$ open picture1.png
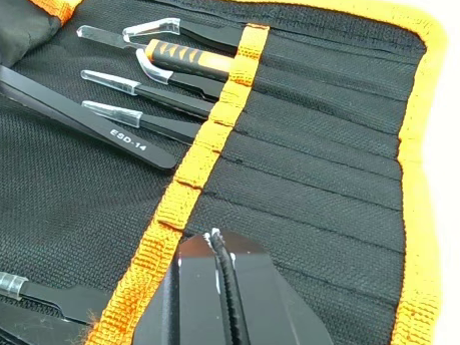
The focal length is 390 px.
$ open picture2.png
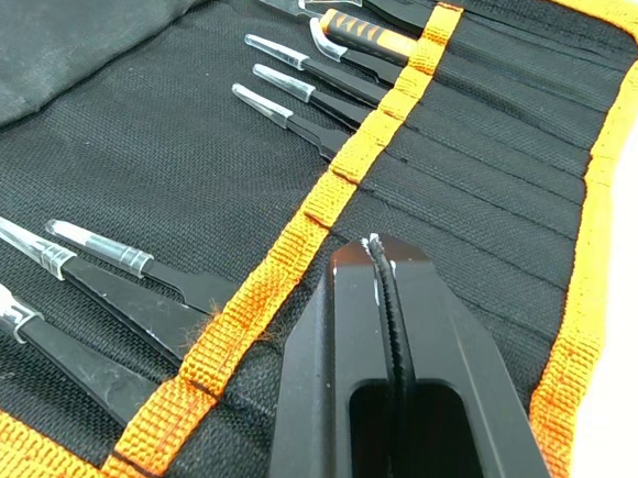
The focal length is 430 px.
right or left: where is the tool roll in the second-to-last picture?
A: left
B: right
B
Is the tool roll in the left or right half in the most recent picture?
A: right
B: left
B
